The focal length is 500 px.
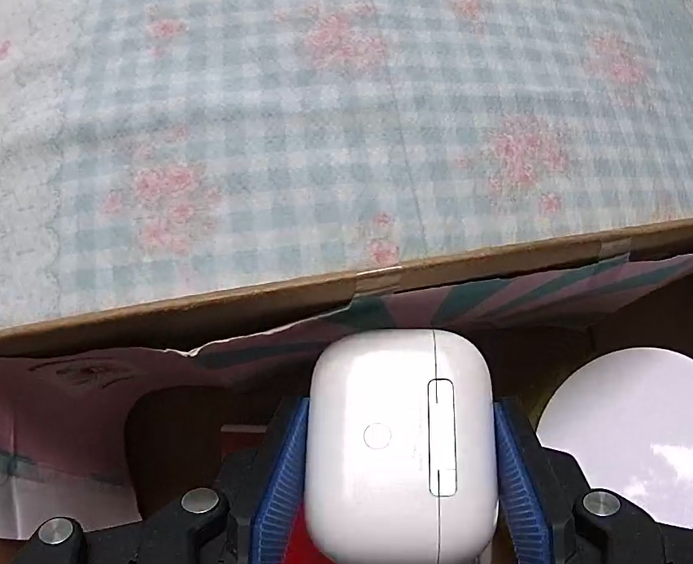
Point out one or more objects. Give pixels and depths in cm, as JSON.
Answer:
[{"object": "bed", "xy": [322, 28], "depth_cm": 23.2}, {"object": "white earbud case", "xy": [401, 449], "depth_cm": 9.7}, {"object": "open cardboard box", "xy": [371, 285], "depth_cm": 10.9}]

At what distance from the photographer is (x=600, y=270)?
0.131 meters

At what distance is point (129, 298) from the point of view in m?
0.195

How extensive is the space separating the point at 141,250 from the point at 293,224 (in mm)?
66

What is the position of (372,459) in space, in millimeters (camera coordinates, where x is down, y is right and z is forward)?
(36, 5, 97)

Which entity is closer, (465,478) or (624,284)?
(465,478)

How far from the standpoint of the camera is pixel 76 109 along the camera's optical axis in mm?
211

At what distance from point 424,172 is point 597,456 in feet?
0.463

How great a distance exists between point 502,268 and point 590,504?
0.062m

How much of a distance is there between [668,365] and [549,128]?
14.3 centimetres

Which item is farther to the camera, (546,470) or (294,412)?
(294,412)

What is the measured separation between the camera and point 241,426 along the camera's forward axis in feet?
0.500

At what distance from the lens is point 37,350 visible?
4.01 inches

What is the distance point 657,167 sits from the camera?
23.4cm

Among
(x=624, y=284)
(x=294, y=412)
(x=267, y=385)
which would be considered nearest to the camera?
(x=294, y=412)

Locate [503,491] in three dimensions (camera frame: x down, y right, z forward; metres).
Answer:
(0.044, 0.032, 0.093)

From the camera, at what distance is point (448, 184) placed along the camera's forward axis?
0.719ft

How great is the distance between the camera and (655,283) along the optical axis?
0.155 meters
